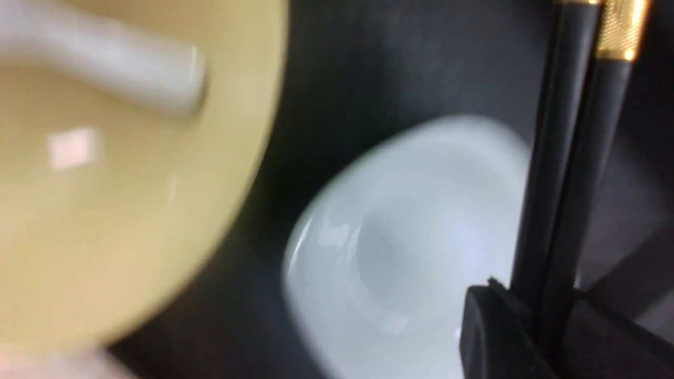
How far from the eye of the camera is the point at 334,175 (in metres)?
0.250

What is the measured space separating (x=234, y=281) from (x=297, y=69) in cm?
11.8

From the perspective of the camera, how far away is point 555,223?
10.0 cm

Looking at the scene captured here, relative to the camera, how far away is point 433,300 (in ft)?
0.841

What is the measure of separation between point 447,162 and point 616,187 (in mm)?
95

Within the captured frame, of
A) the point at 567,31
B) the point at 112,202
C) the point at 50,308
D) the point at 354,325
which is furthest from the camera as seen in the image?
the point at 354,325

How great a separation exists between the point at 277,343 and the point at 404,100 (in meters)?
0.150

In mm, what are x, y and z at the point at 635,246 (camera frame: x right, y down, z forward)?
(159, 26, 263)

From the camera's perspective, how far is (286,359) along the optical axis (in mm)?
270

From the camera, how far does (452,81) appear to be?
24.0 cm

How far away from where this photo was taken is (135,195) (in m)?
0.216

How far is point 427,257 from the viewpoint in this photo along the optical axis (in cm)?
25.1

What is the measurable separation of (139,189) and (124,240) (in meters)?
0.025

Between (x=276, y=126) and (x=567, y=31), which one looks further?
(x=276, y=126)

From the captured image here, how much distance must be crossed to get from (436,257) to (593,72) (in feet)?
0.558

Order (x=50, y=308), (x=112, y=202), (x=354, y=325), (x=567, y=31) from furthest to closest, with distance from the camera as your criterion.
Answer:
(x=354, y=325) → (x=112, y=202) → (x=50, y=308) → (x=567, y=31)

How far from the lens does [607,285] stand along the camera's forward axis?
26.5cm

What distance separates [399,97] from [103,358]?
0.715ft

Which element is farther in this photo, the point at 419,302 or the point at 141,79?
the point at 419,302

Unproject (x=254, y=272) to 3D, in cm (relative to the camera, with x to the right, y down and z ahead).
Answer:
(-5.0, 4.1, 26.1)

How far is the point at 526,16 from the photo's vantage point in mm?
232

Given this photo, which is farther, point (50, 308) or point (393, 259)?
point (393, 259)

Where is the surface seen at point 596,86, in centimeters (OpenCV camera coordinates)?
(4.6, -2.1, 8.9)
